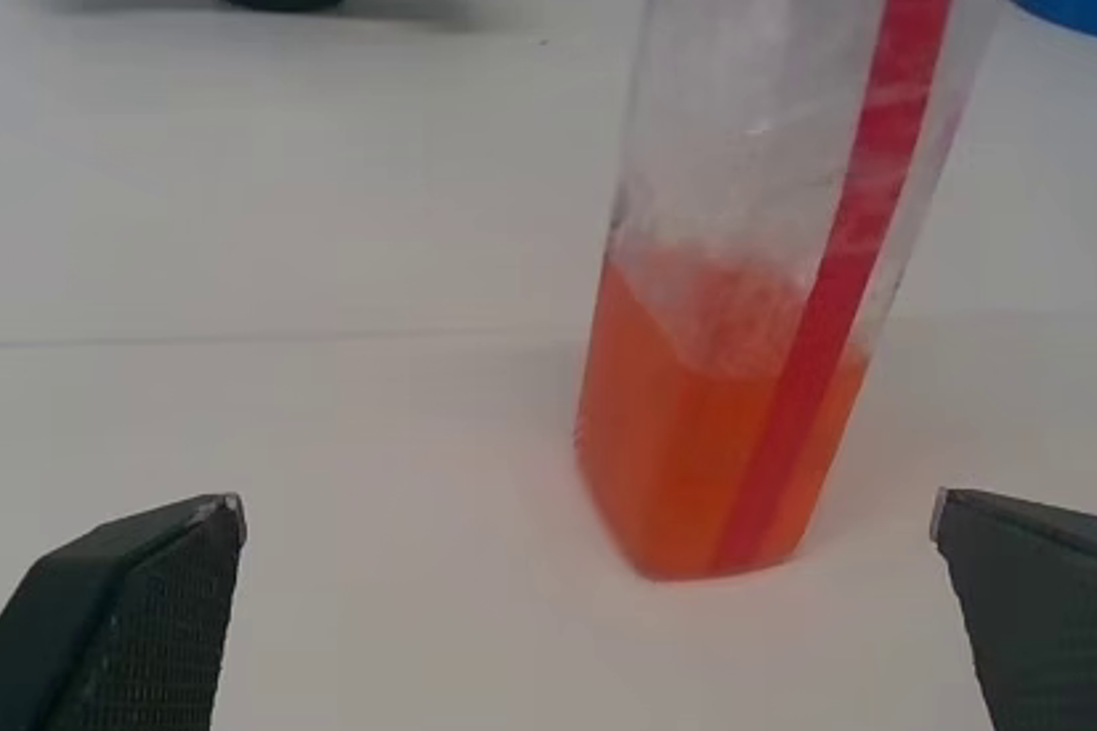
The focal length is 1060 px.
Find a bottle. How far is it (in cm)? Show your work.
Location: (790, 243)
Edge pixels: (624, 149), (927, 202)
Apparent size = √((927 - 624)² + (202 - 149)²) = 308 px
True size ≈ 5.7 cm
Depth = focal length × true size / apparent size = 1060 × 5.7 / 308 = 19.6 cm
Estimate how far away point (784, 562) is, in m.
0.244
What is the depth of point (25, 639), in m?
0.070
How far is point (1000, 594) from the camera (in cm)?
9.2
